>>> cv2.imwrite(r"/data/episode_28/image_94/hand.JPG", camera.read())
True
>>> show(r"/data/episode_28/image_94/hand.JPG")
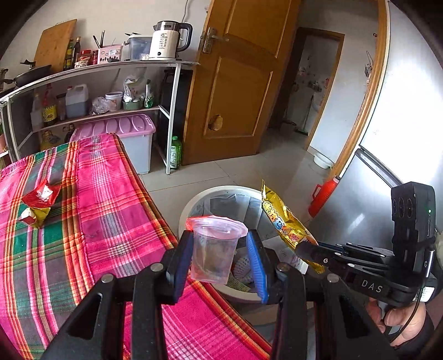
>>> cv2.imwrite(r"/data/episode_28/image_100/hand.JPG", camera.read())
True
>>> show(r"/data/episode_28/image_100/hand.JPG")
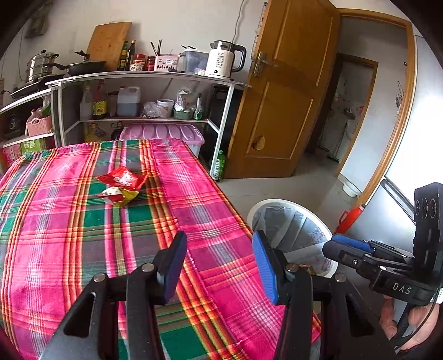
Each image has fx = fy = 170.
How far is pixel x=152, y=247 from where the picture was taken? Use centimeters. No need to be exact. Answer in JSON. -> {"answer_cm": 20}
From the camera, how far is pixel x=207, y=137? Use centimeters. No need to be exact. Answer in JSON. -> {"answer_cm": 130}
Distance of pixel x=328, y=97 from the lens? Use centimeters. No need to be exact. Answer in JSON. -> {"answer_cm": 208}
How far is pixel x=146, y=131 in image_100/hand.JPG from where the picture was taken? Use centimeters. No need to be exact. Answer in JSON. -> {"answer_cm": 100}
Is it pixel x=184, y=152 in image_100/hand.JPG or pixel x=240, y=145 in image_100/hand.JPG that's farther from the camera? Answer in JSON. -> {"answer": "pixel x=240, y=145 in image_100/hand.JPG"}
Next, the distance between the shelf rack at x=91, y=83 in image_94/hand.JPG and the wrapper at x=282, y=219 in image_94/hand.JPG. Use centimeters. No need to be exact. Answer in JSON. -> {"answer_cm": 133}
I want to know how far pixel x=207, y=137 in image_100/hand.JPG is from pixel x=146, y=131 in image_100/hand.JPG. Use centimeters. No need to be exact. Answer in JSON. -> {"answer_cm": 49}
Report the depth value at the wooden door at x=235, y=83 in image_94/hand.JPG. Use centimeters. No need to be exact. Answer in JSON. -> {"answer_cm": 100}
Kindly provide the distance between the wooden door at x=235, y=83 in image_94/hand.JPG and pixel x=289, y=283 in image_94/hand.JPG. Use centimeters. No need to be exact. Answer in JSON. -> {"answer_cm": 121}
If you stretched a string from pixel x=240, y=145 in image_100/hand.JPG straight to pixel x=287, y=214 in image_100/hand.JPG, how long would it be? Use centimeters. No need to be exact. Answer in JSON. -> {"answer_cm": 85}
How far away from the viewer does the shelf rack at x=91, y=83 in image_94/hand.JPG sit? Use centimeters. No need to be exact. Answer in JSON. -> {"answer_cm": 74}
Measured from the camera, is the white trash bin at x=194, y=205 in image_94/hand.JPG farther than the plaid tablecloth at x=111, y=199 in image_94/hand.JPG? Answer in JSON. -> {"answer": true}
